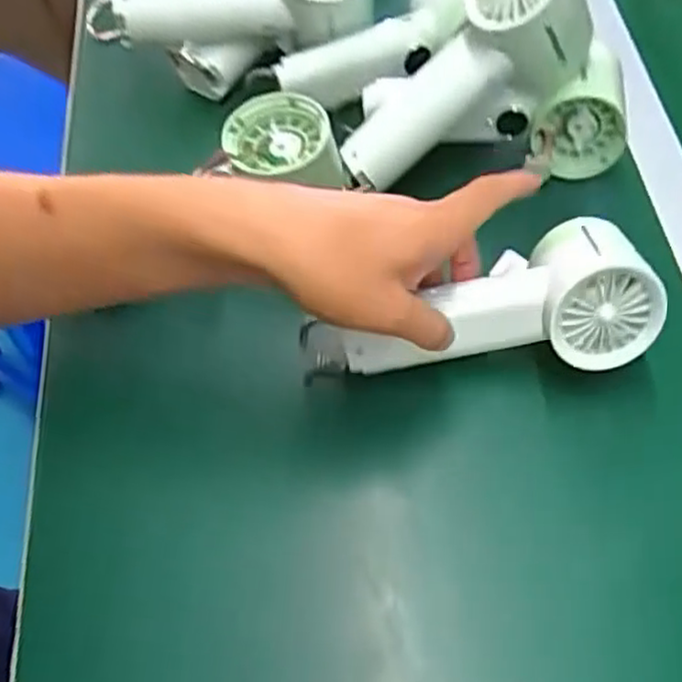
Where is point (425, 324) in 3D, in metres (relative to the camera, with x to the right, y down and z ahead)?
(0.044, -0.006, 0.351)

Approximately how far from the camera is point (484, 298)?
0.381 meters

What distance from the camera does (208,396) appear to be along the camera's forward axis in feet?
1.597

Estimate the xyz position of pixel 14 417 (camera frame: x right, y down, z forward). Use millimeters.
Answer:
(-537, 144, 1255)

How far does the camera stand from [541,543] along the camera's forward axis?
44.3 cm

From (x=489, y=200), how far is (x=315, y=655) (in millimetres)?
327

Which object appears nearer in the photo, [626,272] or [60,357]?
[626,272]

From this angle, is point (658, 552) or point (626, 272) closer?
point (626, 272)

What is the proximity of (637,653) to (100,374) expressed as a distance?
1.350 ft

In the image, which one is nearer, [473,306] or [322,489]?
[473,306]

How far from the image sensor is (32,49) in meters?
1.318

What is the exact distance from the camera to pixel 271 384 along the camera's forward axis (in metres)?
0.484

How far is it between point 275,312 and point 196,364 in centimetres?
6.5

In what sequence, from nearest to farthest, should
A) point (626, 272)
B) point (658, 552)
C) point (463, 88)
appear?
1. point (626, 272)
2. point (658, 552)
3. point (463, 88)

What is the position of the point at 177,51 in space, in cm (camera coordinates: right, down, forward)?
(-10.5, -18.8, 54.0)

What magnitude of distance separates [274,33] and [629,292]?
0.326 m

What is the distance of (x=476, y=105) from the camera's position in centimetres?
47.9

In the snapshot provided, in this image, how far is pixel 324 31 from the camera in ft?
1.750

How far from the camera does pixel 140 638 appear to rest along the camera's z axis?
18.48 inches

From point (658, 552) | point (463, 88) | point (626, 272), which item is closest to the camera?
point (626, 272)

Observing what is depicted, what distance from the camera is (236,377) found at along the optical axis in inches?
19.11

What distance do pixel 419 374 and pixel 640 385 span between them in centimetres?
12.8

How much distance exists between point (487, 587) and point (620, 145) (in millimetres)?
315
